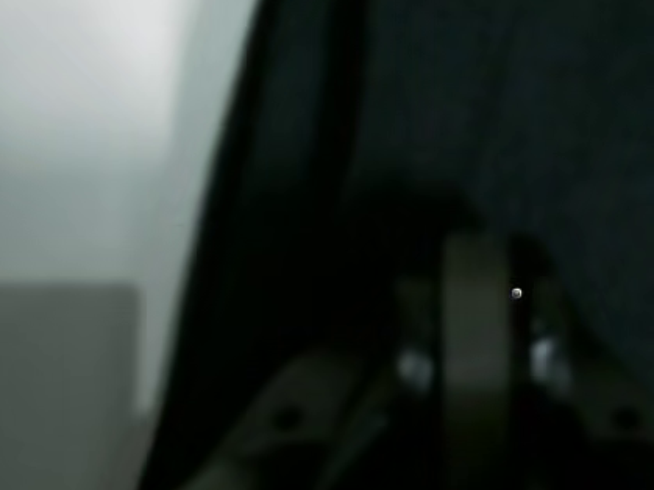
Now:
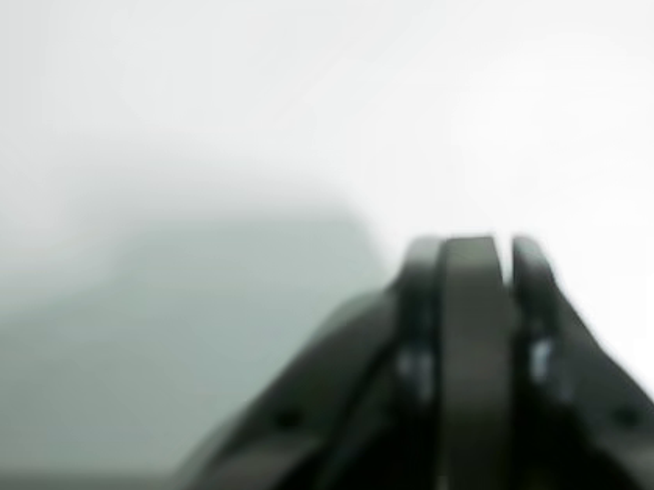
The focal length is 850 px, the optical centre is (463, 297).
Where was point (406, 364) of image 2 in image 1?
on the gripper
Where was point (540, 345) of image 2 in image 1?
on the gripper
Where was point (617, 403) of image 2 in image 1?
on the gripper
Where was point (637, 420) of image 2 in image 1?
on the gripper
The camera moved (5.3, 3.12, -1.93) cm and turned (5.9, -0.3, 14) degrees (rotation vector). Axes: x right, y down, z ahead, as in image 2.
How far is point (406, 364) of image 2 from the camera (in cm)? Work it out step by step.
In image 1: it moves with the camera, so can't triangulate
Estimated depth ≈ 9.4 cm
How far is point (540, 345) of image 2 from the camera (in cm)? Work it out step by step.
In image 1: it moves with the camera, so can't triangulate
Estimated depth ≈ 9.5 cm
